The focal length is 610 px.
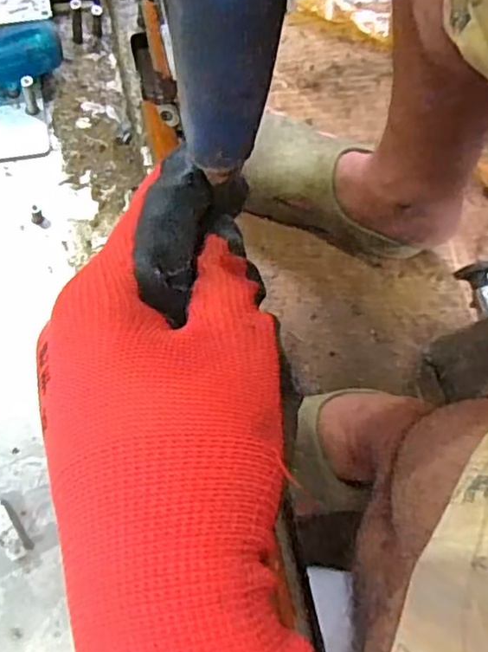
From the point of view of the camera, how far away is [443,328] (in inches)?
26.92

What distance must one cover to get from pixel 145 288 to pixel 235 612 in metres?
0.09

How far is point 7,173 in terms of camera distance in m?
0.31

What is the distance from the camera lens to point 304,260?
68.0 cm

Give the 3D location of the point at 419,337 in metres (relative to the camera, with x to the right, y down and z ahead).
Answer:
(0.167, 0.008, 0.675)

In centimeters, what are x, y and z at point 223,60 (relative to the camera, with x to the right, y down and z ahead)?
(-0.6, -6.4, 14.4)

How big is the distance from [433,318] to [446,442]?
438 millimetres

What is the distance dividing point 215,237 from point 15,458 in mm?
147

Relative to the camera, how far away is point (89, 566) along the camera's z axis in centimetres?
15.0

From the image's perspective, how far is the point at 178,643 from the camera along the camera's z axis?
0.445 ft

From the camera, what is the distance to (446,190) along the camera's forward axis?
1.959 feet

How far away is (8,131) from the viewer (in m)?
0.31

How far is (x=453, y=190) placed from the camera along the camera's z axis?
59.9cm

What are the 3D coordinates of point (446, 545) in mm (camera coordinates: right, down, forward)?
(54, 61, 193)

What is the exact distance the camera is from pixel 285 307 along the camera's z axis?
0.66m
